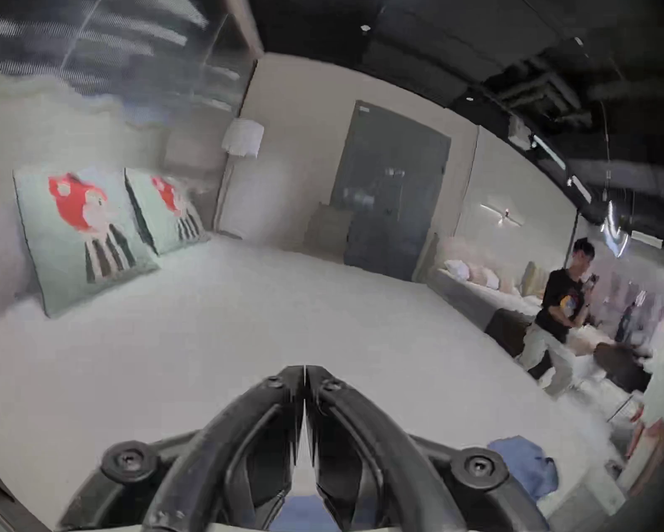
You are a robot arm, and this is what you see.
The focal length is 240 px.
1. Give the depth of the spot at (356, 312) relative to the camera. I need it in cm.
81.5 centimetres
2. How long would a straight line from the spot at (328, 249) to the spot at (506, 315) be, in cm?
170.3 centimetres
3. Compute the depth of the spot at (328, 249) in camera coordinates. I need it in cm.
210.0 centimetres
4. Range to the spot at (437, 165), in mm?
2922 millimetres
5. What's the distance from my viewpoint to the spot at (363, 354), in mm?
574 millimetres
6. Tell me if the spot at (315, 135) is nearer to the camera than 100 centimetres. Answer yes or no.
No
